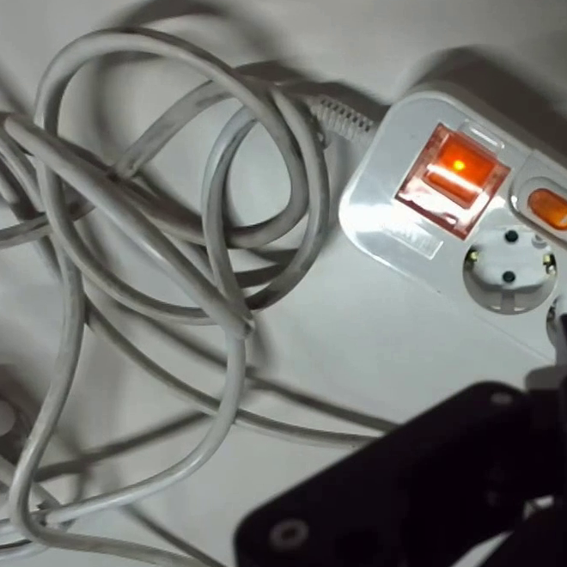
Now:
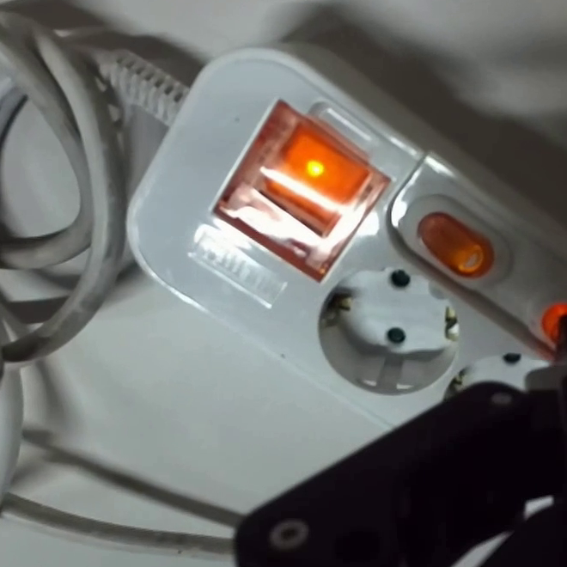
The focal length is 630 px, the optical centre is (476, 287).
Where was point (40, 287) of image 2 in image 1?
[253, 261]
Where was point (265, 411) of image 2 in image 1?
[408, 342]
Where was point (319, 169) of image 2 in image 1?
[461, 165]
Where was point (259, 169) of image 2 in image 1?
[425, 168]
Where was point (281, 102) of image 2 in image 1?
[440, 124]
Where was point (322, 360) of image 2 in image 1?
[465, 293]
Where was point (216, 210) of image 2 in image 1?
[396, 196]
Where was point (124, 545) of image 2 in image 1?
[316, 442]
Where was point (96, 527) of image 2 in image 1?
[296, 430]
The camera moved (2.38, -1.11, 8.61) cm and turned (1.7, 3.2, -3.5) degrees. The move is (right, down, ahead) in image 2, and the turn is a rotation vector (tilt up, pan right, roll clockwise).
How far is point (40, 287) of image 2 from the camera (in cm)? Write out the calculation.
Same point in image 1: (253, 261)
Lens distortion: small
With the camera's turn undone = (253, 261) rotated by (-1.7, -3.2, 3.5) degrees = (214, 264)
Disparity in x = 214 − 40 = 174 px
Pixels from centre = 214 − 476 = -262 px
Depth = (focal length × move right − pixels from centre × move ahead) / disparity = (630 × 2.38 − (-262) × 8.61) / 174 = (1499.4 − (-2255.82)) / 174 = 3755.22 / 174 = 21.6 cm
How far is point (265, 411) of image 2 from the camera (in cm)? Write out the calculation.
Same point in image 1: (408, 342)
Lens distortion: small
With the camera's turn undone = (408, 342) rotated by (-1.7, -3.2, 3.5) degrees = (368, 356)
Disparity in x = 368 − 265 = 103 px
Pixels from centre = 368 − 476 = -108 px
Depth = (focal length × move right − pixels from centre × move ahead) / disparity = (630 × 2.38 − (-108) × 8.61) / 103 = (1499.4 − (-929.88)) / 103 = 2429.28 / 103 = 23.6 cm
